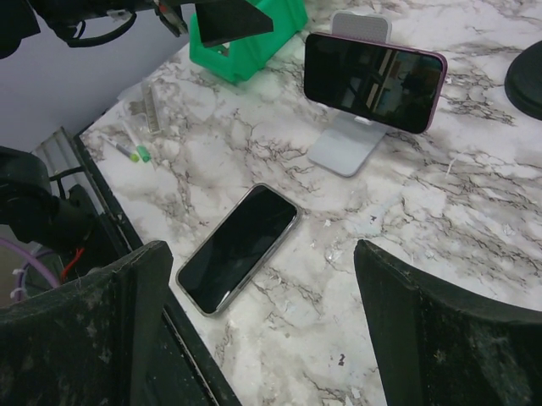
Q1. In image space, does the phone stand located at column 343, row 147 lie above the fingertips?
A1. yes

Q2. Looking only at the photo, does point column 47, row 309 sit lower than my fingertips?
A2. yes

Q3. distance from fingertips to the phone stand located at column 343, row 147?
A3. 26.0 cm

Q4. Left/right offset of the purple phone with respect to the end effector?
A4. right: 11.0 cm

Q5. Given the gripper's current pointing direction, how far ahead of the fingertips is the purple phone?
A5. 20.1 cm

